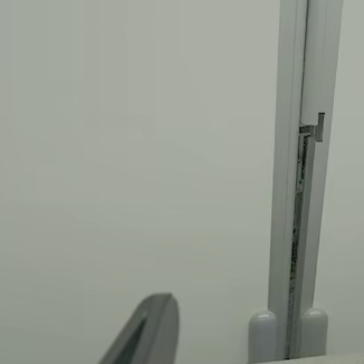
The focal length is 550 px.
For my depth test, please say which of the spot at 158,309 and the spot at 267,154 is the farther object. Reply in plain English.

That would be the spot at 267,154.

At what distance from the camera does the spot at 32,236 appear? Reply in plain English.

The spot at 32,236 sits about 65.2cm away.

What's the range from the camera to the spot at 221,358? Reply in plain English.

Its depth is about 72.0cm.

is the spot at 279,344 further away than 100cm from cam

No

